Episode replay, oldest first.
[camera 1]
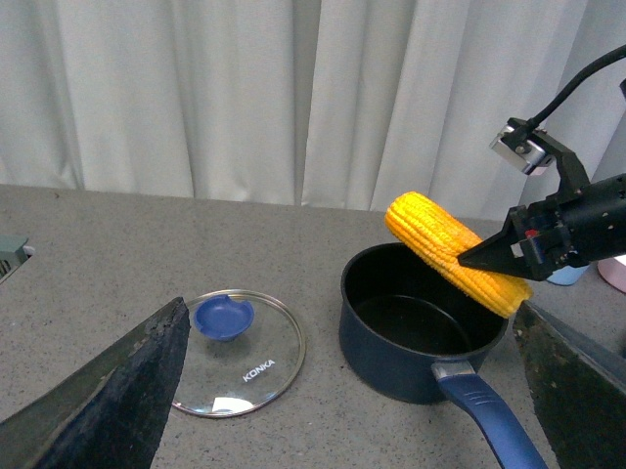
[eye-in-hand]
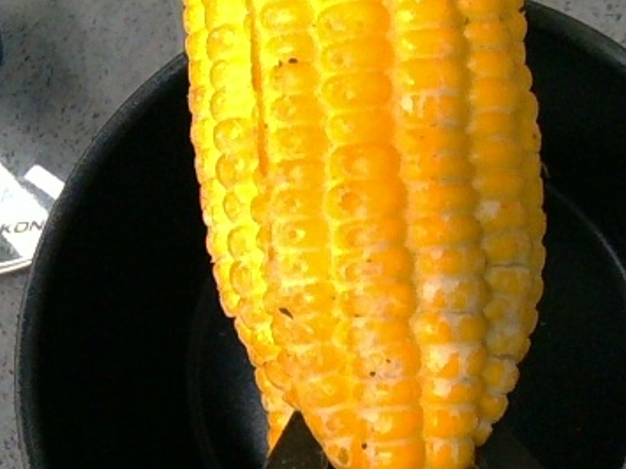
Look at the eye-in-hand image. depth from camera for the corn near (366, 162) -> About 0.080 m
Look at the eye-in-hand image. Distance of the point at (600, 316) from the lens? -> About 0.212 m
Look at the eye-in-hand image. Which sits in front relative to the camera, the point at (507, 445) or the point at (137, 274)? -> The point at (507, 445)
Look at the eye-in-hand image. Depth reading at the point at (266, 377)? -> About 0.090 m
